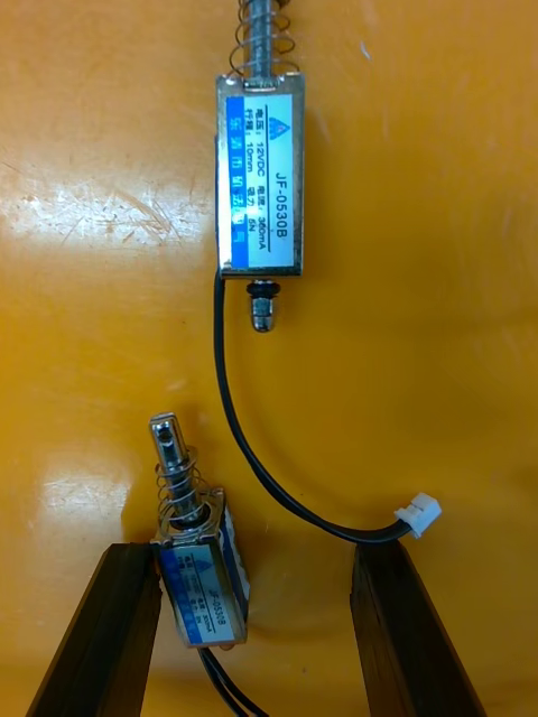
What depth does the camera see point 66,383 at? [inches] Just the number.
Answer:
3.7
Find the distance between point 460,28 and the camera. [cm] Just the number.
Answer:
7.3
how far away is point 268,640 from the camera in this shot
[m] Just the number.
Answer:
0.110
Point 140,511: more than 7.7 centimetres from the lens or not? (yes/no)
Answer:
yes
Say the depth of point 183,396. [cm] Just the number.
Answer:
9.3
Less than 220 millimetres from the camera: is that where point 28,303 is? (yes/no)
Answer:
yes
